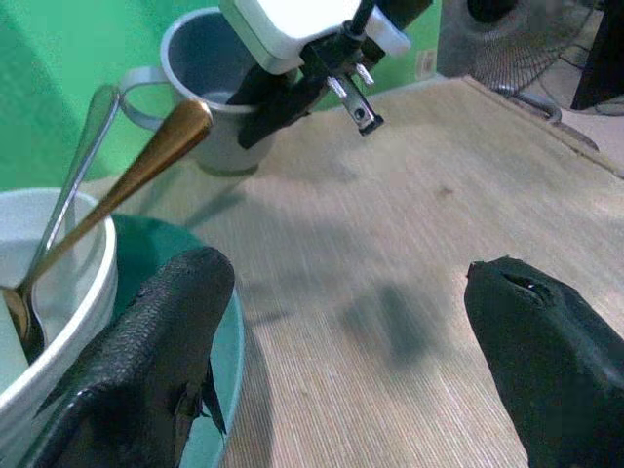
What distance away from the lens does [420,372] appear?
0.582 ft

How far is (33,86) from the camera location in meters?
0.270

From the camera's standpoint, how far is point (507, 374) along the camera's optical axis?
8.2cm

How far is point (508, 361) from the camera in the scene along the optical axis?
3.23 inches

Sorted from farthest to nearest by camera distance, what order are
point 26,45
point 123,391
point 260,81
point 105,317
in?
point 26,45, point 260,81, point 105,317, point 123,391

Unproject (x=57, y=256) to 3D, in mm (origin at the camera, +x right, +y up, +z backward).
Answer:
(-107, -9, -164)

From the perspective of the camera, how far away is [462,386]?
171mm

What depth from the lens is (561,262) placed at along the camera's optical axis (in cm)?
20.8

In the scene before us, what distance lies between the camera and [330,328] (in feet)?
0.655

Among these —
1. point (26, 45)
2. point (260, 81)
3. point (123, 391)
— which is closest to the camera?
point (123, 391)

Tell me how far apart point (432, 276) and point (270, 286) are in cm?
8.9

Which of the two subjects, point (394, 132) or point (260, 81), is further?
point (394, 132)

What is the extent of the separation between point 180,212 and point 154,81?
0.302 feet

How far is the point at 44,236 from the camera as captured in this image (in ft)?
0.576

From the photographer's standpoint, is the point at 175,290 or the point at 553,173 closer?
the point at 175,290

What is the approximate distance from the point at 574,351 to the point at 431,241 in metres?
0.169

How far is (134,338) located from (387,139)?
0.275 metres

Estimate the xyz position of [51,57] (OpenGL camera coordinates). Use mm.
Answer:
(-177, 119, -263)

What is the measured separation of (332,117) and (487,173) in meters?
0.138

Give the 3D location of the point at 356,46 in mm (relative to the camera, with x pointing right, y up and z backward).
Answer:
(16, 73, -154)

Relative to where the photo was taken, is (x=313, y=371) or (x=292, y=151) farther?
(x=292, y=151)

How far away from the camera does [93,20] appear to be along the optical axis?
25.9 cm

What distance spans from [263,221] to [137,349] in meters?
0.201
